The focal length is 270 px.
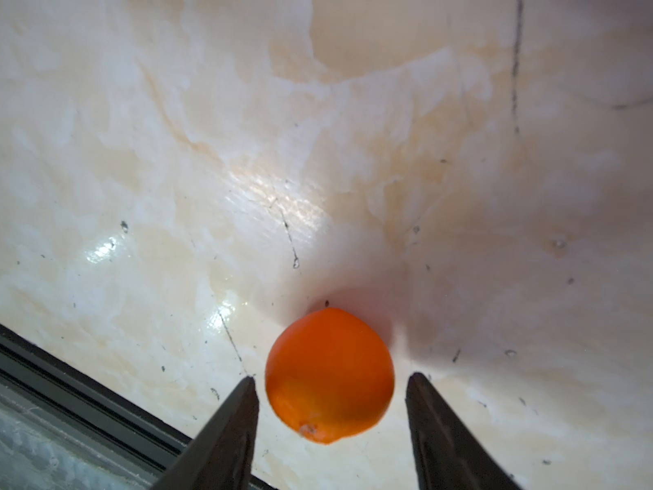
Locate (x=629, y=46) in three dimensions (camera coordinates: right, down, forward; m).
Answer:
(0.067, -0.041, 0.057)

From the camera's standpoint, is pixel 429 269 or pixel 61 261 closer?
pixel 429 269

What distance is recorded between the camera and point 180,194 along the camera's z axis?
4.05 inches

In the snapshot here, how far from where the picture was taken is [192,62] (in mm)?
83

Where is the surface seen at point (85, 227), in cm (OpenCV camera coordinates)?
(-10.5, -0.7, 12.3)

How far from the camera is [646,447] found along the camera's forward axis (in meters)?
0.094

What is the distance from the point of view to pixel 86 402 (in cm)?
18.4

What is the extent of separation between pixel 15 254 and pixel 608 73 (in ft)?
0.791

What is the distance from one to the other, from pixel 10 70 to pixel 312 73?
0.115m

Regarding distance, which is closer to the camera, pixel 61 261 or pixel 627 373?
pixel 627 373

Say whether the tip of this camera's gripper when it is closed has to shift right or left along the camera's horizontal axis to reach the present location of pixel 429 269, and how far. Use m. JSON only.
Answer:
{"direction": "right", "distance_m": 0.031}

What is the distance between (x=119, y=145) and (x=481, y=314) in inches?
5.48

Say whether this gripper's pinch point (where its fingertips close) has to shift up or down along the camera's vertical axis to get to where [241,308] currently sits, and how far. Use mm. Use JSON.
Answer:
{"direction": "up", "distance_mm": 23}

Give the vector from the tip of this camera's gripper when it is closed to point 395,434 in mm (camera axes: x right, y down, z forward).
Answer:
(28, 31, 27)

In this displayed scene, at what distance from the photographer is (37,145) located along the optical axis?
0.366ft

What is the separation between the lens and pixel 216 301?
0.120m

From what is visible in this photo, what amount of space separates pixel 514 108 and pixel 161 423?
0.746 ft

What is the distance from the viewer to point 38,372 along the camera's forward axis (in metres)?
0.185

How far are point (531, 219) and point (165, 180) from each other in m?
0.121

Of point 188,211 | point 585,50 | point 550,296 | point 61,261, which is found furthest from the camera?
point 61,261

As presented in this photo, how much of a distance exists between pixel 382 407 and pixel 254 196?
7.7 cm

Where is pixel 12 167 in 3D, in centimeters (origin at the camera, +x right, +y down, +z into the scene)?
(-13.4, -3.1, 12.0)

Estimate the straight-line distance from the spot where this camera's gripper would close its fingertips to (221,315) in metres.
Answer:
0.058

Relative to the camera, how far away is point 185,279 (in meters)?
0.119

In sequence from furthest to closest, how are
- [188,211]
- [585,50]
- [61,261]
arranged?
1. [61,261]
2. [188,211]
3. [585,50]

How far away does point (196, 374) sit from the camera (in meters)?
0.144
